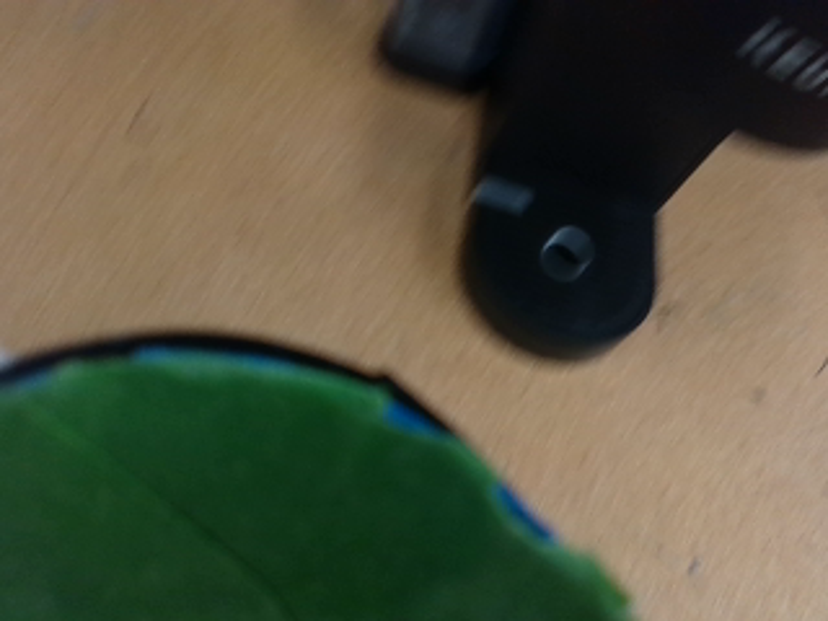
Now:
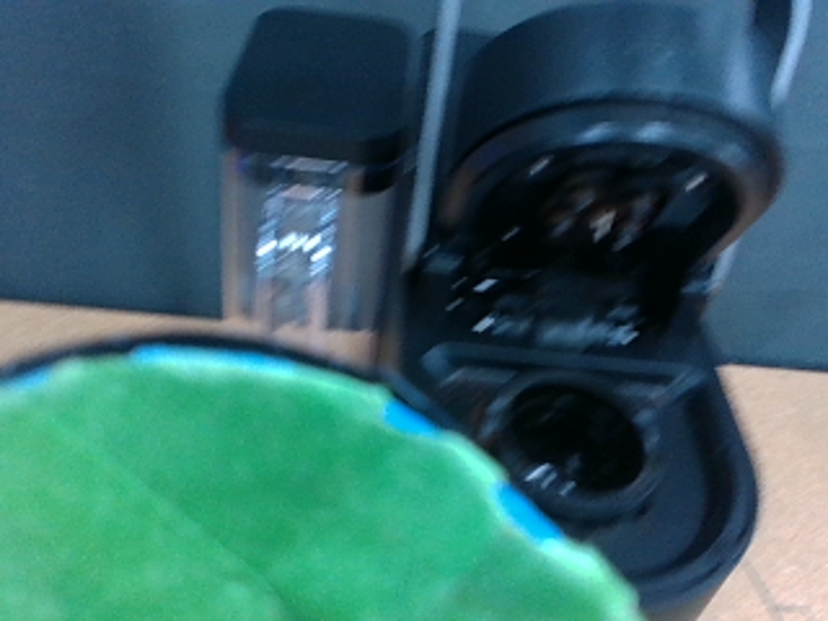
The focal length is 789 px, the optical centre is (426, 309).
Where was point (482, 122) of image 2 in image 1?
out of view
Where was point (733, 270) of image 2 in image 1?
out of view
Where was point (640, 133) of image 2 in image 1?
out of view
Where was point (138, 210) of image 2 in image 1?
out of view
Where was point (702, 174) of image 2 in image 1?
out of view
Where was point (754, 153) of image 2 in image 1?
out of view
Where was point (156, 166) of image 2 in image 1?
out of view
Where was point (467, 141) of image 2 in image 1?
out of view
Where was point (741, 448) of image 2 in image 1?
out of view
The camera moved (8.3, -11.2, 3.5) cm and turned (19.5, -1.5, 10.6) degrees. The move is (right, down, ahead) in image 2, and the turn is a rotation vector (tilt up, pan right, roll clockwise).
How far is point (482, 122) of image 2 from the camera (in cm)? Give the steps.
In image 1: out of view, so can't triangulate
Estimated depth ~ 23.5 cm
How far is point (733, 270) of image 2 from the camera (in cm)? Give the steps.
In image 1: out of view, so can't triangulate
Estimated depth ~ 67.9 cm
